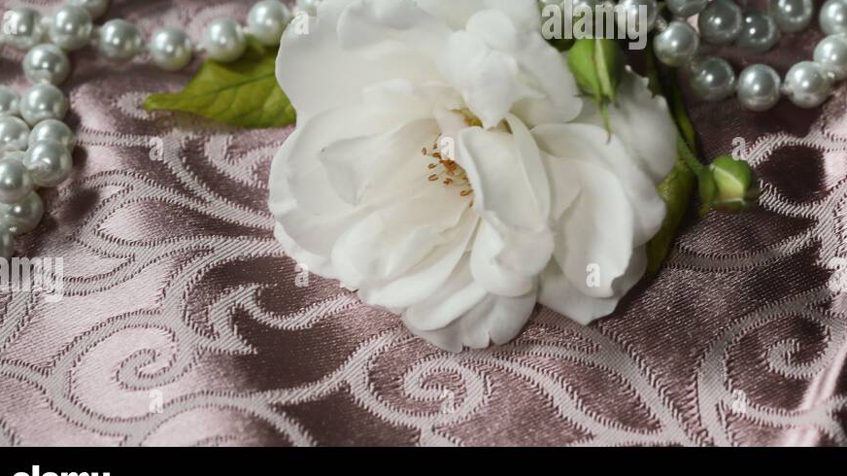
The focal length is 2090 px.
Ignore everything else; how wide is the white rose? [inches]
Answer:
3.3 in wide.
For this image, determine the depth of the white rose. [inches]
Answer:
The camera is 15.6 in from the white rose.
